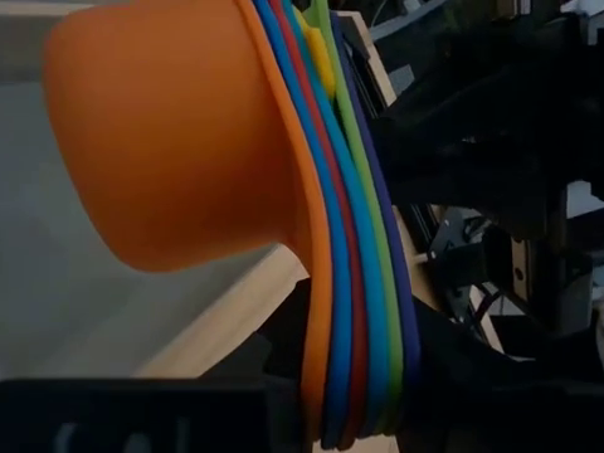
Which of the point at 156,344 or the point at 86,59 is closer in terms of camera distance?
the point at 86,59

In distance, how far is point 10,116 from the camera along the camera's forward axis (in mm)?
191

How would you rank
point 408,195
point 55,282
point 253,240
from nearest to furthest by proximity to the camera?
point 253,240
point 408,195
point 55,282

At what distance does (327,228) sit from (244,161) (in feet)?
0.09

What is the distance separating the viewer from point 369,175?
7.9 cm

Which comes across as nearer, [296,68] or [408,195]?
[296,68]

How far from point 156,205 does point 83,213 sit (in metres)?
0.14

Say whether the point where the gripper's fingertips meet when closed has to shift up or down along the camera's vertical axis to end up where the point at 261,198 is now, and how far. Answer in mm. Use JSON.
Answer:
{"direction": "up", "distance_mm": 27}

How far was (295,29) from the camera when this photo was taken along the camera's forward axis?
0.09 meters

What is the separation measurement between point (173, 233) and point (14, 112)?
0.492ft

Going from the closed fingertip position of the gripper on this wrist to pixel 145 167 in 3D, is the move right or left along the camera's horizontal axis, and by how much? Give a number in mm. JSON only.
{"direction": "left", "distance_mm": 47}

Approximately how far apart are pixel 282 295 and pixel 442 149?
184 millimetres

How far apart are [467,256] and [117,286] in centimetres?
43.5

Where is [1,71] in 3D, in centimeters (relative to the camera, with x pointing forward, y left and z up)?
(19.3, 14.0, 7.2)

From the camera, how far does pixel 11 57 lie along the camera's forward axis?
19.7 centimetres

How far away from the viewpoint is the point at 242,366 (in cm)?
6.1

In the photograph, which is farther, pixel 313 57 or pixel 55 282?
pixel 55 282

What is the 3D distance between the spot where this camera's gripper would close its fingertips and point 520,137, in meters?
0.09

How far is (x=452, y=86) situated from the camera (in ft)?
0.47

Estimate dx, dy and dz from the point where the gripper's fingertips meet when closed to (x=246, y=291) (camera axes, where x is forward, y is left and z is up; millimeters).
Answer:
(161, 50, -23)

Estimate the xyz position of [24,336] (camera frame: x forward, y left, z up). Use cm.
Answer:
(17.3, 11.7, -4.6)

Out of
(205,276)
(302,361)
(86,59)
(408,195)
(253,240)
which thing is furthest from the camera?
(205,276)

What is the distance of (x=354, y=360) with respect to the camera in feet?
0.22

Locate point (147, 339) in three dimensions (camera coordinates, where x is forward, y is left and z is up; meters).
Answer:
(0.213, 0.080, -0.059)

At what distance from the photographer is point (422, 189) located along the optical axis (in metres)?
0.14

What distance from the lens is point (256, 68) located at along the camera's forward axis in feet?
0.28

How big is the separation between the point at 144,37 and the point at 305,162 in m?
0.04
